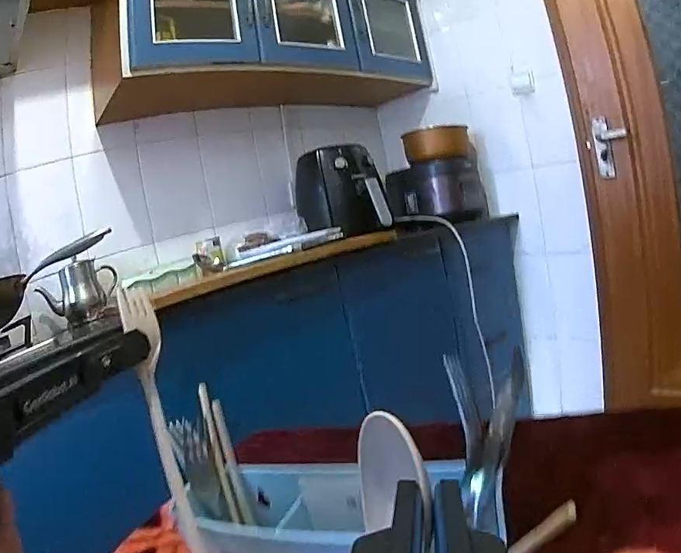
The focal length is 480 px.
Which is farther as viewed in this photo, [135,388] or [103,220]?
[103,220]

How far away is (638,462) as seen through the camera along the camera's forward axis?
33.6 centimetres

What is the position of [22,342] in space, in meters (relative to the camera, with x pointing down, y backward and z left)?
(0.096, -0.837, 0.685)

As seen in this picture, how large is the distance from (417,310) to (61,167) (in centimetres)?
106.0

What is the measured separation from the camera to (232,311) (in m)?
0.878

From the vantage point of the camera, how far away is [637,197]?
3.719ft

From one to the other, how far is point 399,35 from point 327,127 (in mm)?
428

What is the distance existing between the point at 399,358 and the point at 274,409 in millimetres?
380

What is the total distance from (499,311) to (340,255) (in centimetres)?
68.3

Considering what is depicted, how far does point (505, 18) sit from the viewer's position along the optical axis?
1383 mm

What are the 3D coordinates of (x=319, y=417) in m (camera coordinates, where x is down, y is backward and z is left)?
(0.302, -0.991, 0.050)

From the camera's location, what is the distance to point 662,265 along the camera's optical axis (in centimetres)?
111.7

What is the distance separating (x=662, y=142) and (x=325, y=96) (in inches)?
42.45

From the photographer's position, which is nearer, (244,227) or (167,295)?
(167,295)

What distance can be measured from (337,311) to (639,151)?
93.6cm

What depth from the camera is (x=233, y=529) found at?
21.9 centimetres

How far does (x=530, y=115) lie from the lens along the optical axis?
1414mm

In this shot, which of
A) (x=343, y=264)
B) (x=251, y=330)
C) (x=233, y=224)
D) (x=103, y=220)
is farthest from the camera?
(x=233, y=224)

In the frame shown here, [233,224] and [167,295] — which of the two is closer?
[167,295]

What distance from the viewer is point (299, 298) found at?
979 millimetres

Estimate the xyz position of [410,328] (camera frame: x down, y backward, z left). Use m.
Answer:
(0.134, -1.196, -0.178)

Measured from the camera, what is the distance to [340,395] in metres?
1.033

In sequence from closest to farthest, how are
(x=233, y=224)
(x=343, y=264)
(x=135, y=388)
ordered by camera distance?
(x=135, y=388) < (x=343, y=264) < (x=233, y=224)
